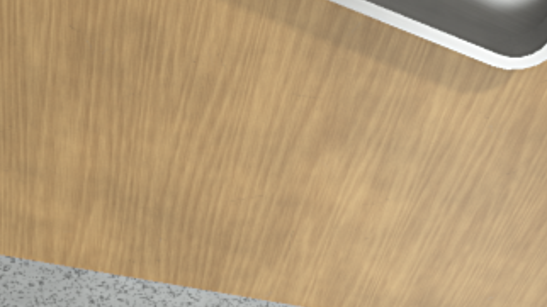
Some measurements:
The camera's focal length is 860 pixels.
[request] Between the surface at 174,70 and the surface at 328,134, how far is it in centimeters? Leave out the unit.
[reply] 9.2
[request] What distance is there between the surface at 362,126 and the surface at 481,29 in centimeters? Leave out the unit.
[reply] 8.9
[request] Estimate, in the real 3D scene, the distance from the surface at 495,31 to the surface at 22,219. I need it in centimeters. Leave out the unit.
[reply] 30.9
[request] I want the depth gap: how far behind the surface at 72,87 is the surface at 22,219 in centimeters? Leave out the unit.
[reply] 7.4
